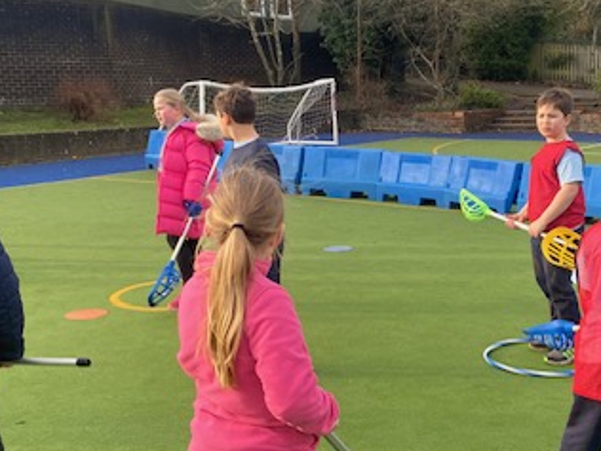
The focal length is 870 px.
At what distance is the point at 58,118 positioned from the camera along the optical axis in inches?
904

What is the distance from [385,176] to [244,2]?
597 inches

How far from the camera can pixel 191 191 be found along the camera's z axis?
6437 millimetres

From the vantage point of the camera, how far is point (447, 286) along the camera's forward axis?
8114 millimetres

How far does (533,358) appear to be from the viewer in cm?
599

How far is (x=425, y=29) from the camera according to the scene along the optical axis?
28722 mm

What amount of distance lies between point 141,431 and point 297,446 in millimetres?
2833

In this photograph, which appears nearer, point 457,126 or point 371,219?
point 371,219

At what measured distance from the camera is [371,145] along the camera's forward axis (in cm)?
2286

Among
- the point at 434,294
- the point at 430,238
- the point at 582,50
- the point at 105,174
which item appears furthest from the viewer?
the point at 582,50

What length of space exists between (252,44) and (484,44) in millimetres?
8712

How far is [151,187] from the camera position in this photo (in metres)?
15.9

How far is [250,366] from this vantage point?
2357 mm

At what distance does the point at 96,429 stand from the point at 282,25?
26.7 meters

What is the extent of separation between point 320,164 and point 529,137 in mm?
11594

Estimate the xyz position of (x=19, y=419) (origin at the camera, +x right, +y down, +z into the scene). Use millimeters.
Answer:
(-1651, 1157, 5300)

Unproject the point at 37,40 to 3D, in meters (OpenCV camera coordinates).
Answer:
(-6.57, -4.61, 23.48)

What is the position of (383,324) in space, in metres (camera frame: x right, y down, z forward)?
(0.67, 0.80, 6.95)

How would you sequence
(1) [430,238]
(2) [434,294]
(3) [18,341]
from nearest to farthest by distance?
(3) [18,341], (2) [434,294], (1) [430,238]

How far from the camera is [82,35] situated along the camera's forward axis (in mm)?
24596

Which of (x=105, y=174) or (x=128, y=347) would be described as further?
(x=105, y=174)

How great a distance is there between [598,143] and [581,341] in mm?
20120

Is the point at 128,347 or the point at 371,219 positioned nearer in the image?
the point at 128,347
